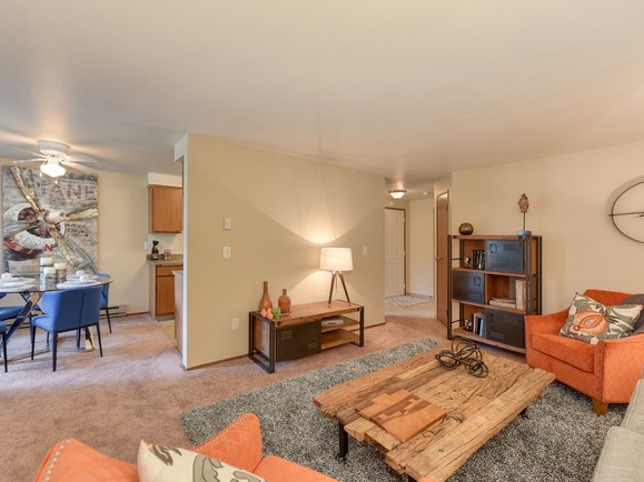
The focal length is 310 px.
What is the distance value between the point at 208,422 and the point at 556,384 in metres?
2.87

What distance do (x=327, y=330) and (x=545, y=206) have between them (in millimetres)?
2971

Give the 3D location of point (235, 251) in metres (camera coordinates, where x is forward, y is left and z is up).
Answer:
(3.22, 0.94, -0.11)

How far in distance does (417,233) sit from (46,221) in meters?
6.79

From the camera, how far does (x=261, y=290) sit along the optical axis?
344cm

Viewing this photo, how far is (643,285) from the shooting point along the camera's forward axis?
3.21 m

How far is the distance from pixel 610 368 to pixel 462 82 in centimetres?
223

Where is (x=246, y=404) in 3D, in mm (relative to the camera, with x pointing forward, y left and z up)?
(2305, 585, -1251)

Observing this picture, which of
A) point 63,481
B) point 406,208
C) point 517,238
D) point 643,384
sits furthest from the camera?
point 406,208

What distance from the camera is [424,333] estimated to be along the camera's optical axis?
4276mm

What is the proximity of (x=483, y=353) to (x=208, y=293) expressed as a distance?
8.17 feet

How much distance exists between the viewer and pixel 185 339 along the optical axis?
9.62 feet

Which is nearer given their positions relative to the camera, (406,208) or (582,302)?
(582,302)

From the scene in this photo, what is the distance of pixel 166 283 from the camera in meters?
4.63

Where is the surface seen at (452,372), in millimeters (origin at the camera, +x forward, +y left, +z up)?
(2107, -865, -885)

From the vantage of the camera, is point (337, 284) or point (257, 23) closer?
point (257, 23)

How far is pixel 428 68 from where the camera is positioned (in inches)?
72.1

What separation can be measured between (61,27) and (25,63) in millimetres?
551

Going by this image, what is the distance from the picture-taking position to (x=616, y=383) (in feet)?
7.44

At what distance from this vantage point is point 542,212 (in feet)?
12.5

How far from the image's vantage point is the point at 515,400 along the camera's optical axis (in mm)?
1754

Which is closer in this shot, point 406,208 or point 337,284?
point 337,284

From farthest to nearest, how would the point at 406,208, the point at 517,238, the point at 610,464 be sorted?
the point at 406,208, the point at 517,238, the point at 610,464
